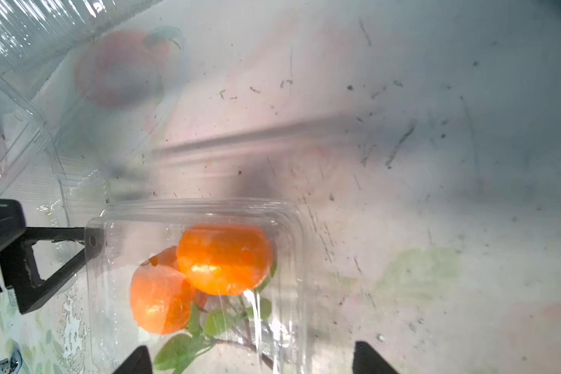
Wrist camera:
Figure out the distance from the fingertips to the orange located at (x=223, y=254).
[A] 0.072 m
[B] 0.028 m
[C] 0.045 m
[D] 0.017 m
A
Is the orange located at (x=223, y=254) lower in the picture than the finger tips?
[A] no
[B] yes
A
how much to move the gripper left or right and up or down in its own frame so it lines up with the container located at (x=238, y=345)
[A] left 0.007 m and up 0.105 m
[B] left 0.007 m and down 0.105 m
B
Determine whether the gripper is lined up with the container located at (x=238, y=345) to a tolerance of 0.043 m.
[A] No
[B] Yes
A
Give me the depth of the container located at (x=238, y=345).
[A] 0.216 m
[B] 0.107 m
A
